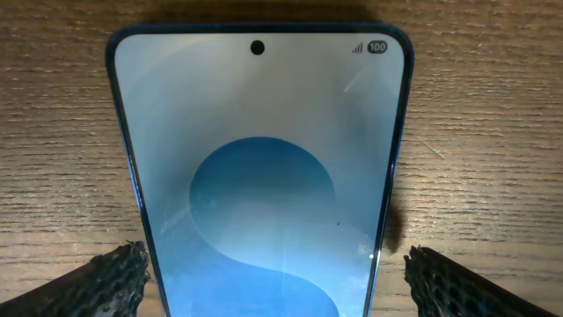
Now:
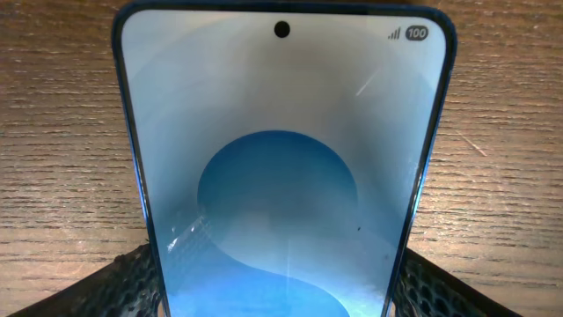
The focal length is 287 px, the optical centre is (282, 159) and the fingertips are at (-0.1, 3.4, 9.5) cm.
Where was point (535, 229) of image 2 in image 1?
[493, 224]
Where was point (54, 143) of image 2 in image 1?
[49, 153]
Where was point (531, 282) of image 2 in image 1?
[493, 273]
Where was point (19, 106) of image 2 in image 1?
[16, 120]
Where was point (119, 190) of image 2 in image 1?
[110, 195]
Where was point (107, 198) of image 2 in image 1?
[100, 203]
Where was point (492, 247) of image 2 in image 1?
[456, 242]
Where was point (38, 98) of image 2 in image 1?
[33, 112]
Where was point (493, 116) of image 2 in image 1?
[449, 123]
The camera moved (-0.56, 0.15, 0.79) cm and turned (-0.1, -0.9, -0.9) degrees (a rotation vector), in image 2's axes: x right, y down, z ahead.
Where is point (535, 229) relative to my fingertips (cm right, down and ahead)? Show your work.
Match in image 1: (493, 224)
Lens distortion: small
Without the rotation = (493, 224) rotated by (0.1, 0.9, 0.9) degrees = (499, 228)
Shift in x = 499 - 535 = -36 px
Pixels from centre = 499 - 282 = 217 px
Depth = (focal length · move right - pixels from centre · move ahead) / shift = (287 · (-0.56) - 217 · 0.79) / (-36) = (-160.72 - 171.43) / (-36) = -332.15 / (-36) = 9.2 cm
Right of the camera ≈ 8.3 cm
Down from the camera ≈ 2.3 cm
Offset = (right, down, depth) - fingertips = (8.3, 2.3, 9.2) - (-0.1, 3.4, 9.5) = (8.4, -1.1, -0.3) cm
Would closing now pinch that exact spot? no
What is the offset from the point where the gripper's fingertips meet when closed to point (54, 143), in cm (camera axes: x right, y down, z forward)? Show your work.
Match in image 1: (49, 153)
Lens distortion: small
Without the rotation = (49, 153) rotated by (0.1, 0.9, 0.9) degrees = (56, 149)
Shift in y = 149 - 143 = 6 px, too small to triangulate
Depth by eye ≈ 8.2 cm
Right of the camera = (x - centre x) · depth / focal length = (54 - 282) · 8.2 / 287 = -6.5 cm
Down from the camera = (y - centre y) · depth / focal length = (143 - 159) · 8.2 / 287 = -0.5 cm
Offset = (right, down, depth) - fingertips = (-6.5, -0.5, 8.2) - (-0.1, 3.4, 9.5) = (-6.4, -3.9, -1.3) cm
Would closing now pinch that exact spot? no
